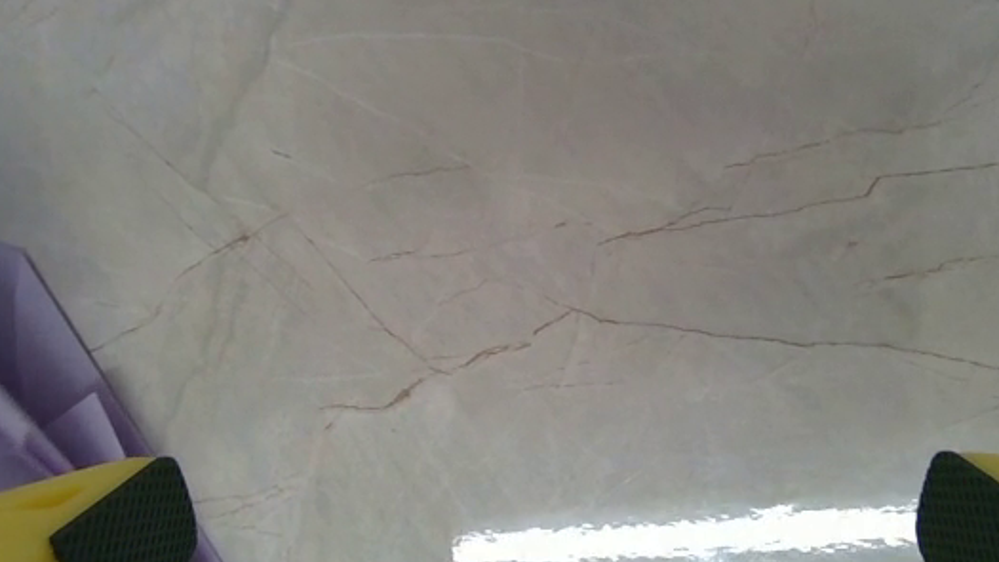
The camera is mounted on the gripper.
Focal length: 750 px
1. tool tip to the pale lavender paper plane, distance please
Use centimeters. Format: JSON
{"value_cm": 19.3}
